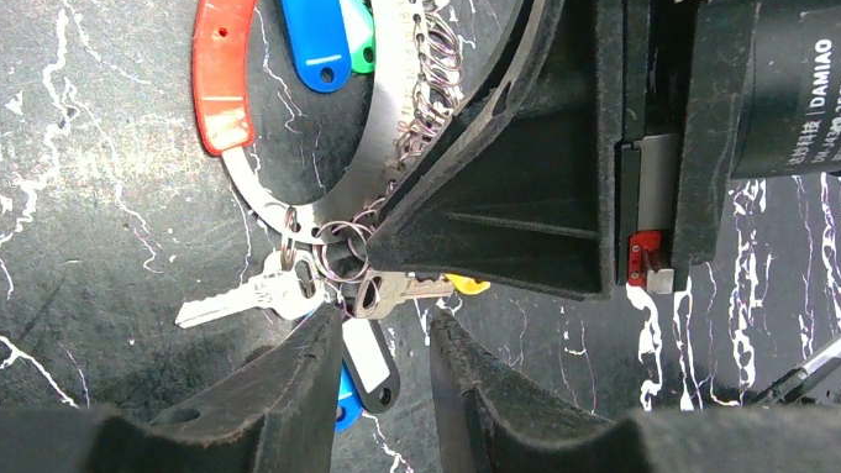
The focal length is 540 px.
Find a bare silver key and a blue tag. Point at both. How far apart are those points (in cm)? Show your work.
Bare silver key: at (272, 290), depth ≈ 19.4 cm
Blue tag: at (311, 9), depth ≈ 19.3 cm
Difference across the image ≈ 10.3 cm
Depth difference = 19.4 - 19.3 = 0.1 cm
Straight-line distance = √(difference across the image² + depth difference²) = √(10.3² + 0.1²) = 10.3 cm
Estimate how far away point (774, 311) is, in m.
0.395
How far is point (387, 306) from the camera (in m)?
0.217
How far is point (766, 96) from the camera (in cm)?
11.4
